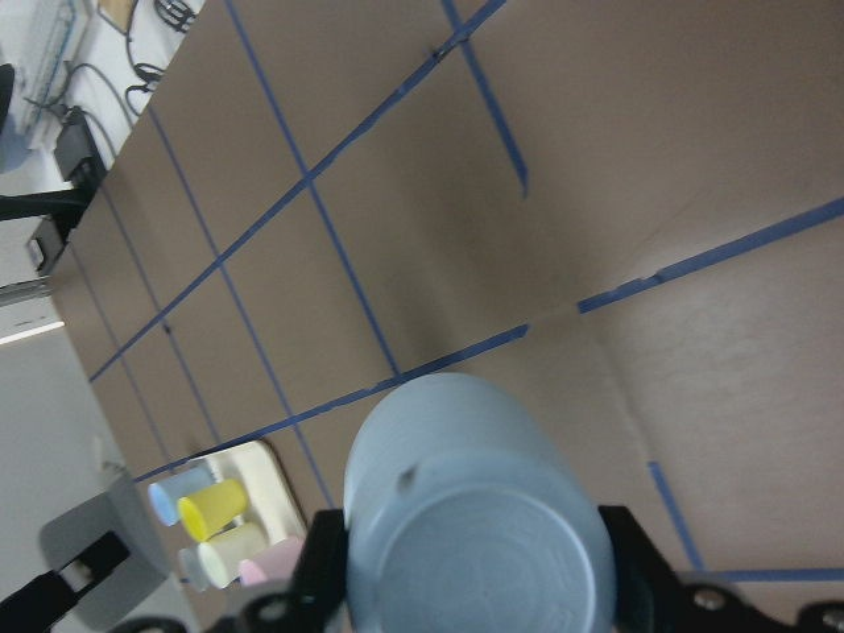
how long is the thing, the cup at 209,508
Give it in millimeters. About 107 millimeters.
Can I get the width of the cup at 209,508, in millimeters? About 65 millimeters.
In this picture, how far from the camera is the cup at 209,508, in millimeters? Looks like 942 millimeters.
